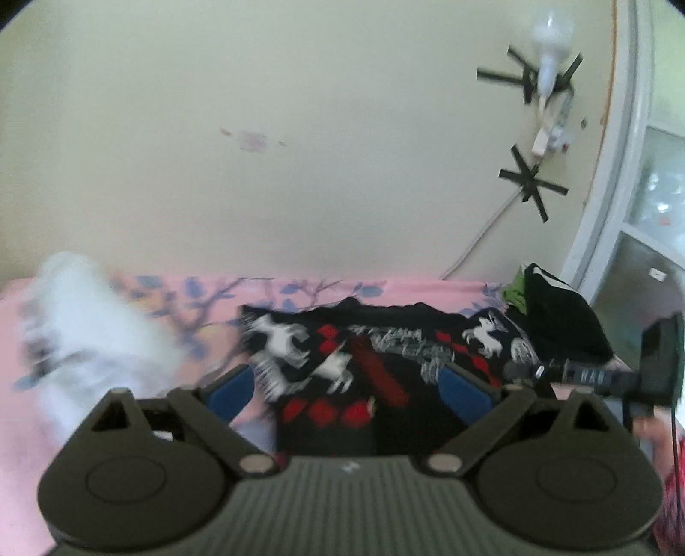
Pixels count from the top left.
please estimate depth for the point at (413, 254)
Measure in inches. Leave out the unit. 21.1
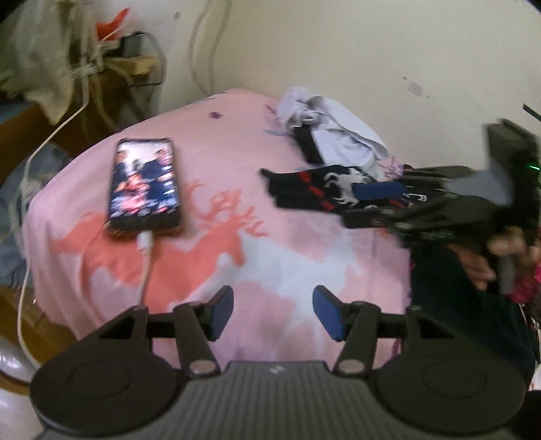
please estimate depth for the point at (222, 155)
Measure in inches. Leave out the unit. 13.1
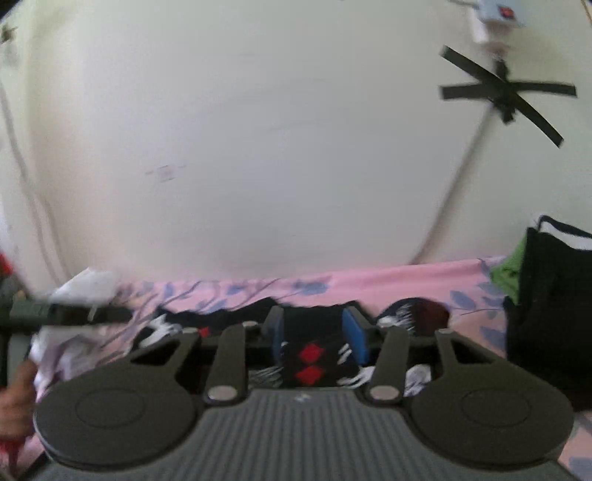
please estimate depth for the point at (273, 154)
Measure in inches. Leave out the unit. 14.1
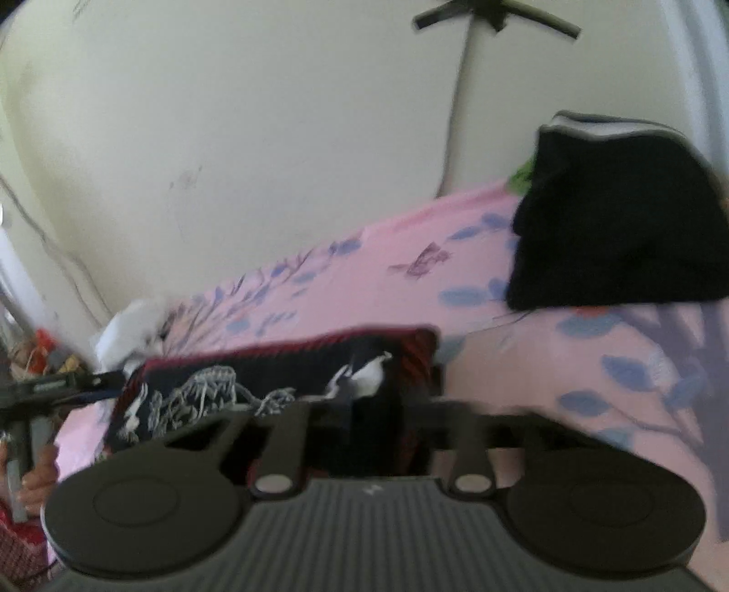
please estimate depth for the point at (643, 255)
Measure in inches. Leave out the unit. 6.6
